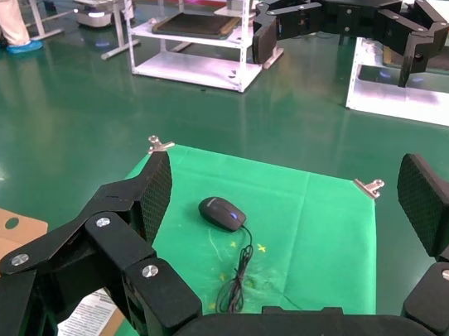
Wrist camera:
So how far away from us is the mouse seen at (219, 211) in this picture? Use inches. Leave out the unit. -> 28.8
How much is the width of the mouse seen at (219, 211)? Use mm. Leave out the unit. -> 53
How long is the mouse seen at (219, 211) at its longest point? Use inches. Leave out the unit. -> 3.9
